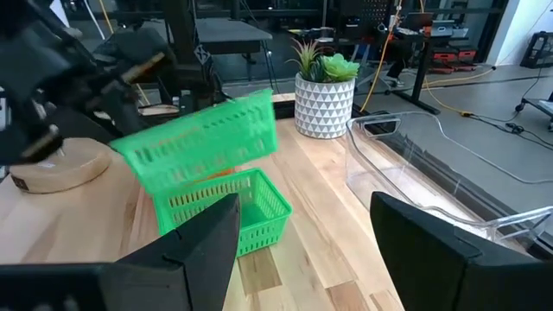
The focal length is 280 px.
In this image, the depth of the spot at pixel (399, 87) is roughly 3755 millimeters.
The real-world distance between the spot at pixel (121, 241) and the spot at pixel (287, 126) is approximately 426 millimeters.
The camera sees the spot at pixel (473, 20) at a depth of 4392 millimeters.
The spot at pixel (503, 204) sits 420 millimeters from the camera.
Measured from the camera, the spot at pixel (287, 126) is 682 millimeters away.
Of the spot at pixel (512, 198) and the spot at pixel (121, 241), nearest the camera position is the spot at pixel (121, 241).
The actual distance between the spot at pixel (503, 204) and the spot at pixel (399, 87) is close to 3690 millimeters.
